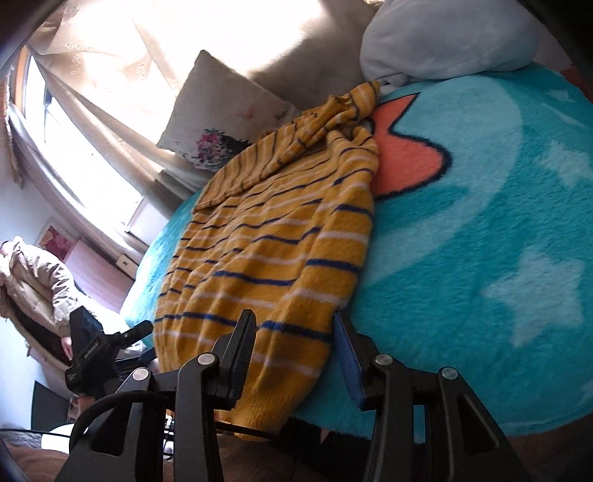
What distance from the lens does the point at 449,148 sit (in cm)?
14.3

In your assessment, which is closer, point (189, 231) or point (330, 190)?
point (330, 190)

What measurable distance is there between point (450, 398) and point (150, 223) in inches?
56.90

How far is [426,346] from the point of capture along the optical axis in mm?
87

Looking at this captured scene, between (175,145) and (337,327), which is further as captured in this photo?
(175,145)

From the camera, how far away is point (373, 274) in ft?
0.433

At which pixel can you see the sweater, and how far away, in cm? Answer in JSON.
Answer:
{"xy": [266, 252], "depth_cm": 19.0}

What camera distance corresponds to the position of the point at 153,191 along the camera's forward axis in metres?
0.782

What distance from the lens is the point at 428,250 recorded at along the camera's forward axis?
0.376 ft

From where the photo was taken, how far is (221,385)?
0.224 feet

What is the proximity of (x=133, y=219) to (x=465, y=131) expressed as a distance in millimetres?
1520

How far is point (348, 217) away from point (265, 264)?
0.078m

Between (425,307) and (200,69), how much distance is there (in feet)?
1.779

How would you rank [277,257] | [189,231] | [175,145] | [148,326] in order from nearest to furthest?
[277,257] < [148,326] < [189,231] < [175,145]

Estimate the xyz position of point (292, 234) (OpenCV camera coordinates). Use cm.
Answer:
(0.1, -1.8, 19.3)

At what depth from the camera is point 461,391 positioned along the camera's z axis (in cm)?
5.0

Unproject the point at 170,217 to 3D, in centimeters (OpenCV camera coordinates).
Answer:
(-50.6, -16.0, 84.7)

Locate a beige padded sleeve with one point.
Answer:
(60, 281)

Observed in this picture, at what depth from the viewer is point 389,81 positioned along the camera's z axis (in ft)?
0.959
